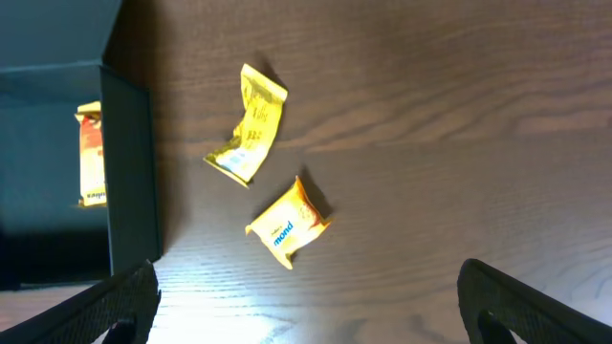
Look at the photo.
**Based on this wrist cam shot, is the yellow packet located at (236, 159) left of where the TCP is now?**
Yep

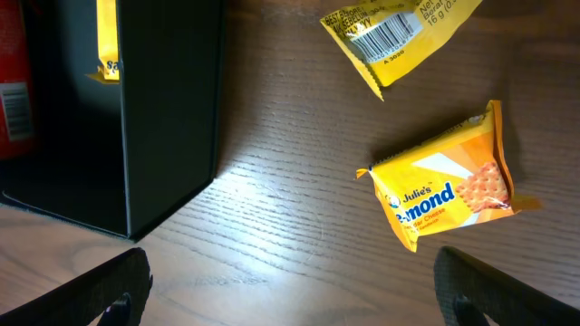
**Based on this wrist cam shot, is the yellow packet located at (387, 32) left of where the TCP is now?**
Nope

